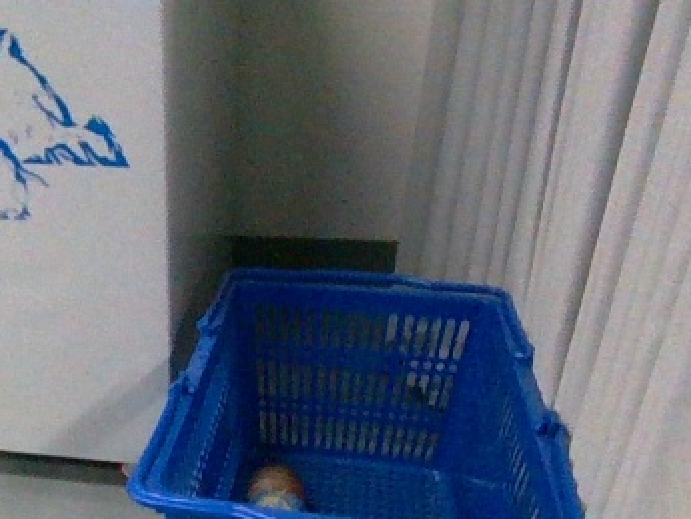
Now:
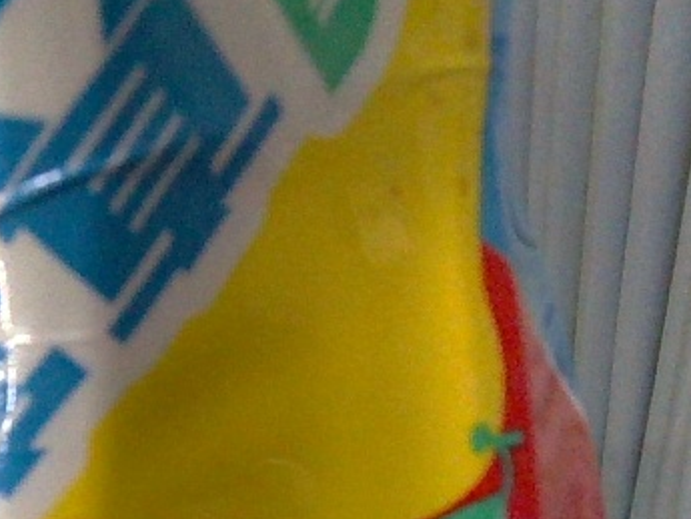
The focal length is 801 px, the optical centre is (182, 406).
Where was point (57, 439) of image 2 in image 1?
out of view
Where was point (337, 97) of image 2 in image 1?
out of view
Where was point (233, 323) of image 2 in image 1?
out of view
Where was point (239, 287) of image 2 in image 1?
out of view
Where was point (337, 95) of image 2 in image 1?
out of view
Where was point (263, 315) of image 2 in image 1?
out of view
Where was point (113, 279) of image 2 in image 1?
out of view
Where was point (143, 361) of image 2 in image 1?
out of view
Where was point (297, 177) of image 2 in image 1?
out of view
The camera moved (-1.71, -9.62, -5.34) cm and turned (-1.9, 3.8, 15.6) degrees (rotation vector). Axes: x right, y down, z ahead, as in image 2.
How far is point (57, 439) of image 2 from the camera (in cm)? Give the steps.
In image 1: out of view, so can't triangulate
Depth by eye: about 6.0 cm
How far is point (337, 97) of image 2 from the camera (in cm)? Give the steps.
In image 1: out of view, so can't triangulate
Depth by eye: about 6.3 cm
